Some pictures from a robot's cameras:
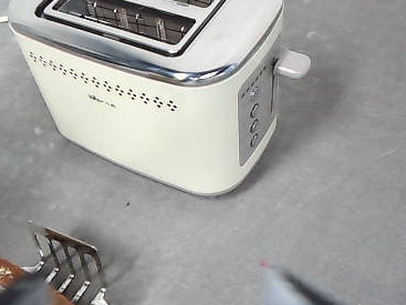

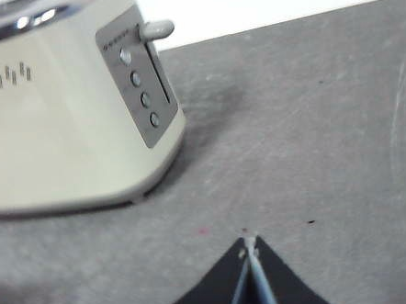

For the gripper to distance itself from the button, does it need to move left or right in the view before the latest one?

left

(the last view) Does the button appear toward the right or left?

left

